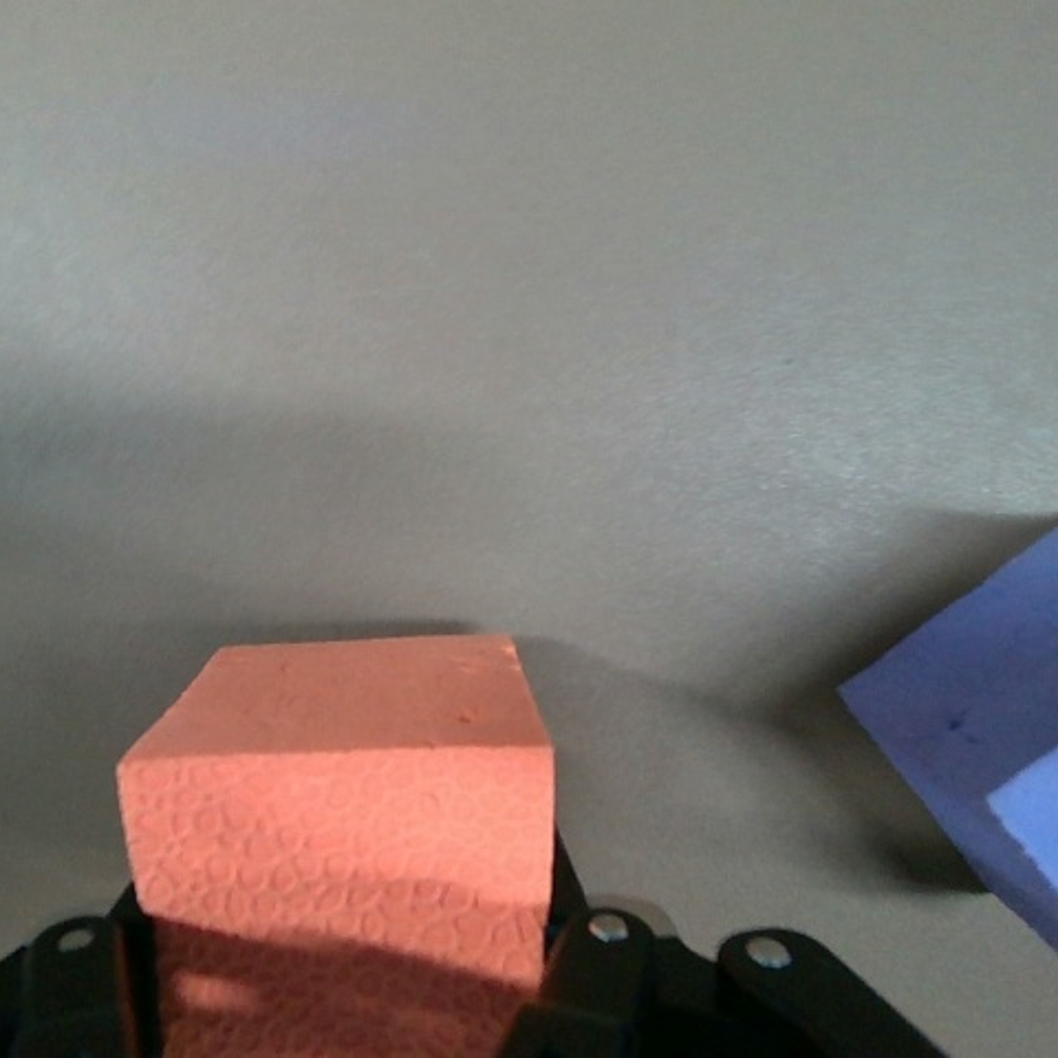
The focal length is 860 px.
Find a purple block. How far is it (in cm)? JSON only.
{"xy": [986, 704], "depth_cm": 14.4}
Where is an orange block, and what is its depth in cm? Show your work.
Location: (340, 803)
Edges: (128, 846), (552, 846)
Size in pixels = 552 - 128 = 424 px
True size: about 5.8 cm
Distance = focal length * true size / size in pixels = 860 * 5.8 / 424 = 11.8 cm
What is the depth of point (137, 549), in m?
0.193
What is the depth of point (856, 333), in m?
0.176
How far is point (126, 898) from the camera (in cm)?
12.5
